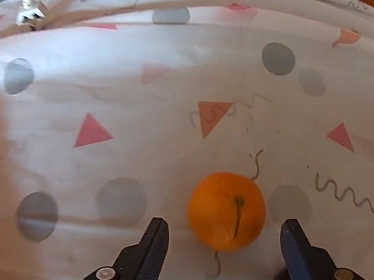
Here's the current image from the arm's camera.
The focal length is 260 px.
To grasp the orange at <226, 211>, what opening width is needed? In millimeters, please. around 40 millimeters
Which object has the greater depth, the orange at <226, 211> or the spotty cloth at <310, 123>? the spotty cloth
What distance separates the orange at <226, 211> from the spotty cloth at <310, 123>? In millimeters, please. around 112 millimeters
